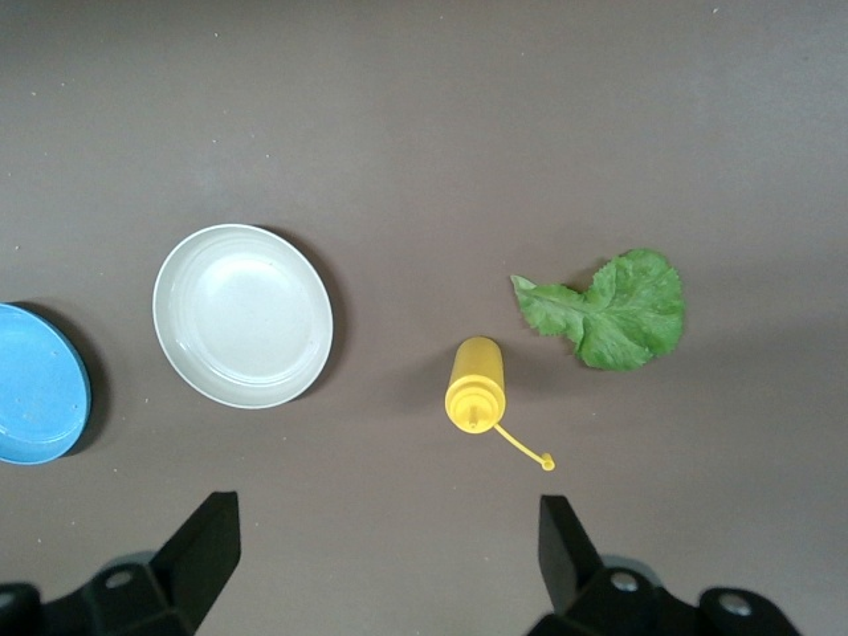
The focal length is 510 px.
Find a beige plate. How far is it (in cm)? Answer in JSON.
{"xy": [241, 317], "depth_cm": 55.2}
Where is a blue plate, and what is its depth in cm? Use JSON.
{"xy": [33, 384], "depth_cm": 59.3}
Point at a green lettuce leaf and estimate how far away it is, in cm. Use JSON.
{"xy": [610, 312], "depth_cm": 49.7}
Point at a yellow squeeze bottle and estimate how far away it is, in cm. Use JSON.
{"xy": [476, 384], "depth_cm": 39.7}
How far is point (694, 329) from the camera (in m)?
0.501
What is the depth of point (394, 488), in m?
0.582
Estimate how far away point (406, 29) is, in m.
0.474
